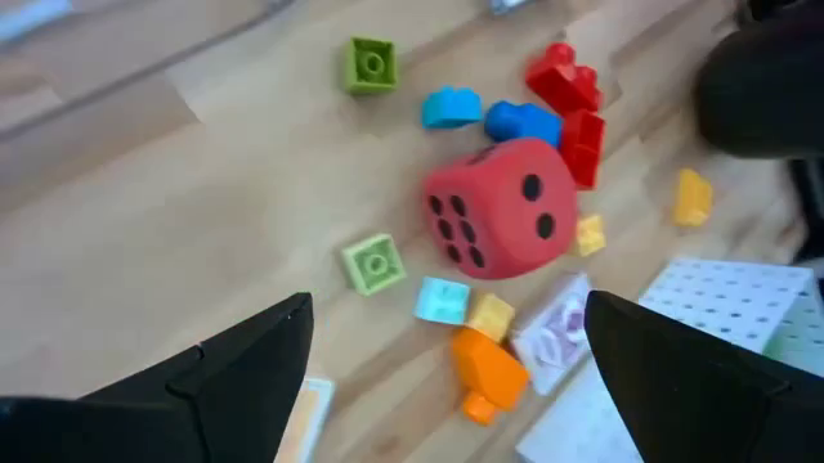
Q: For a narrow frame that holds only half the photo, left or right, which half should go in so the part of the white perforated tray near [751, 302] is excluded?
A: left
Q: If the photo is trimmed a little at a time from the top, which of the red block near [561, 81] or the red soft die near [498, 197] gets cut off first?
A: the red block
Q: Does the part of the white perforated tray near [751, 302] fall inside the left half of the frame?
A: no
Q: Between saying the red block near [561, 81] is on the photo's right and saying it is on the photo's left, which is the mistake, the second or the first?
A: the second
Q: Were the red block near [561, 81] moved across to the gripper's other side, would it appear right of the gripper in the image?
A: no
